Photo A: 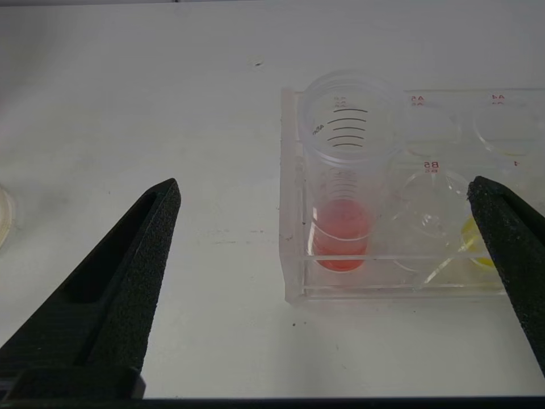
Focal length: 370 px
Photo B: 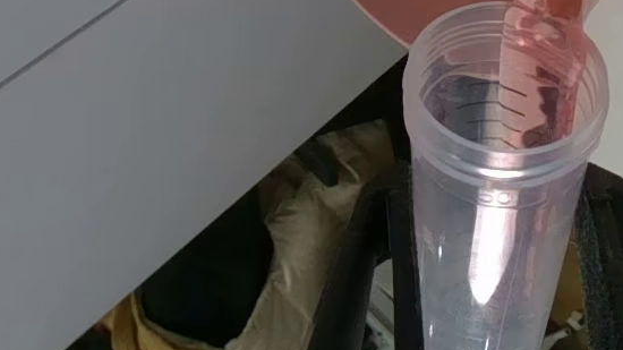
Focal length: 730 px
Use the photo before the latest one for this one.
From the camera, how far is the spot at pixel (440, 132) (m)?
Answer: About 0.244 m from the camera.
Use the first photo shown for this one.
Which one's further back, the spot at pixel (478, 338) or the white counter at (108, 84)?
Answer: The white counter at (108, 84) is more distant.
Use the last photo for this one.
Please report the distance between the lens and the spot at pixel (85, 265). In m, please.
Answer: Around 0.637 m.
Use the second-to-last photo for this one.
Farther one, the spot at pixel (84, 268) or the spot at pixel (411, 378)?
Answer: I think the spot at pixel (411, 378).
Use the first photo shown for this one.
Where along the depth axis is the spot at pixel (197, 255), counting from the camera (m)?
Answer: Depth: 0.220 m.
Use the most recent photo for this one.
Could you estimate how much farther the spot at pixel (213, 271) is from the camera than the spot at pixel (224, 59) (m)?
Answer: 0.497 m more distance.
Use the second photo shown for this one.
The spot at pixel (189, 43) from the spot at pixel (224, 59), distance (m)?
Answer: roughly 0.055 m
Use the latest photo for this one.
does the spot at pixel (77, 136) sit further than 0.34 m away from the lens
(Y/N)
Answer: Y
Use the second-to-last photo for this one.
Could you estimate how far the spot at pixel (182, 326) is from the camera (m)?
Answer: It's about 0.201 m away.
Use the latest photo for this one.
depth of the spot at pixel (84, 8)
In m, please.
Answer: Estimated at 0.404 m.
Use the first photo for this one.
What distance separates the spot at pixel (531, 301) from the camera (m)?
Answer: It's roughly 0.084 m from the lens.
